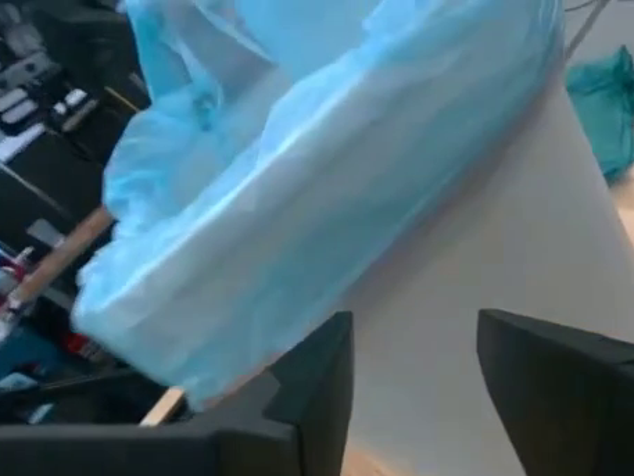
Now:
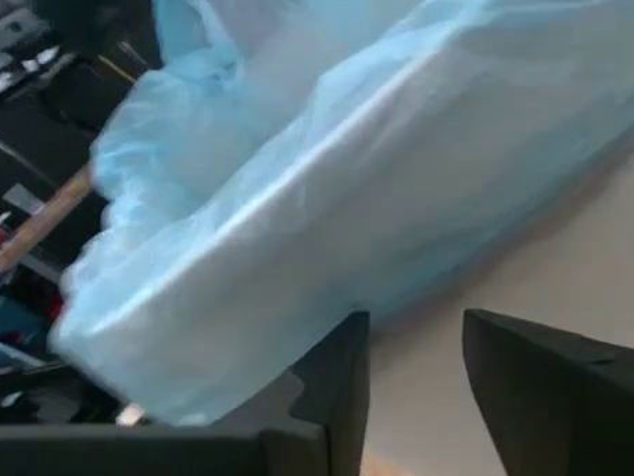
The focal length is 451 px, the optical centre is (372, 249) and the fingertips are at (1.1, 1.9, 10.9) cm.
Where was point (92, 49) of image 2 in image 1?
[96, 84]
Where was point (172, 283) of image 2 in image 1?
[168, 259]
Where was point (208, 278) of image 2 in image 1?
[196, 256]
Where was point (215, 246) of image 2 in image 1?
[201, 227]
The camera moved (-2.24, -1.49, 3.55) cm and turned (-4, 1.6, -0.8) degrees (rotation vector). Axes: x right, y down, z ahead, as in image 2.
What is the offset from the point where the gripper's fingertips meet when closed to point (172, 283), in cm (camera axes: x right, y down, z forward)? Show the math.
Match in image 1: (168, 259)
Lens distortion: small
Without the rotation = (168, 259) rotated by (4, -1.6, 0.8) degrees = (152, 224)
Shift in y = 224 - 283 = -59 px
Pixels from centre = 224 - 249 = -25 px
Depth = (focal length · move down - pixels from centre · move ahead) / shift = (451 · (-1.49) - (-25) · 3.55) / (-59) = (-671.99 - (-88.75)) / (-59) = -583.24 / (-59) = 9.9 cm
Right of the camera = (x - centre x) · depth / focal length = (172 - 372) · 9.9 / 451 = -4.4 cm
Down from the camera = (y - centre y) · depth / focal length = (283 - 249) · 9.9 / 451 = 0.7 cm
From the fingertips = (right, down, depth) - fingertips = (-4.4, 0.7, 9.9) - (1.1, 1.9, 10.9) = (-5.5, -1.2, -1.0) cm
Between the fingers? no
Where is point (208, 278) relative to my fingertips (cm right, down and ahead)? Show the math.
Match in image 1: (196, 256)
Lens distortion: small
Without the rotation = (196, 256) rotated by (4, -1.6, 0.8) degrees = (181, 222)
Shift in y = 222 - 278 = -56 px
Pixels from centre = 222 - 249 = -27 px
Depth = (focal length · move down - pixels from centre · move ahead) / shift = (451 · (-1.49) - (-27) · 3.55) / (-56) = (-671.99 - (-95.85)) / (-56) = -576.14 / (-56) = 10.3 cm
Right of the camera = (x - centre x) · depth / focal length = (208 - 372) · 10.3 / 451 = -3.7 cm
Down from the camera = (y - centre y) · depth / focal length = (278 - 249) · 10.3 / 451 = 0.7 cm
From the fingertips = (right, down, depth) - fingertips = (-3.7, 0.7, 10.3) - (1.1, 1.9, 10.9) = (-4.8, -1.2, -0.6) cm
Between the fingers? maybe
